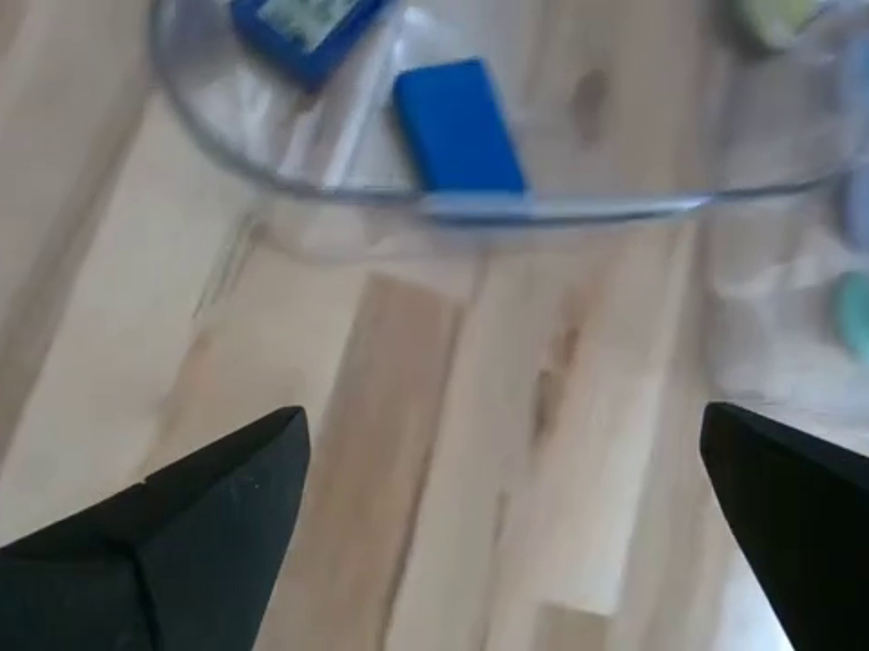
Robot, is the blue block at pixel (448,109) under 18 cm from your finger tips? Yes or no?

Yes

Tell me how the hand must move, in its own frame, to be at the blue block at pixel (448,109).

1.6 cm to the left; 5.5 cm up; 12.6 cm forward

